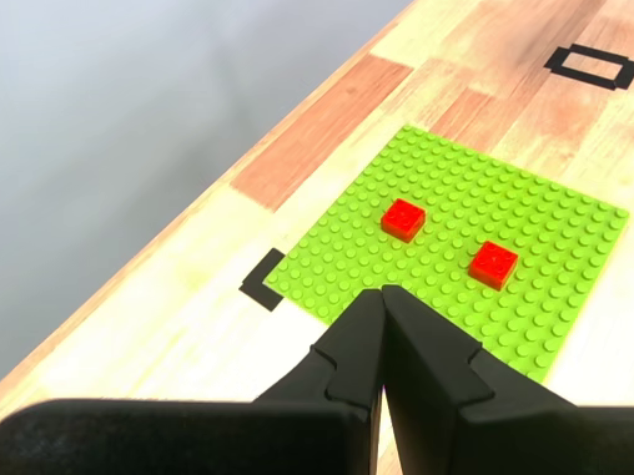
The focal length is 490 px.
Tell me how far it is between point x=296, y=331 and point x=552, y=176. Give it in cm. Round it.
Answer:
around 31 centimetres
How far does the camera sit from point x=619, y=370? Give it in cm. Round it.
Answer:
around 38 centimetres
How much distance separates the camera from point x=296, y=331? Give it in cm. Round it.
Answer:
around 45 centimetres
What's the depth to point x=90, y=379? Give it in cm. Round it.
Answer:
around 46 centimetres
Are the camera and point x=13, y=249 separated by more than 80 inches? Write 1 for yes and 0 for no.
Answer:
0
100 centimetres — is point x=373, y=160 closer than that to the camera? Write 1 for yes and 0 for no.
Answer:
1
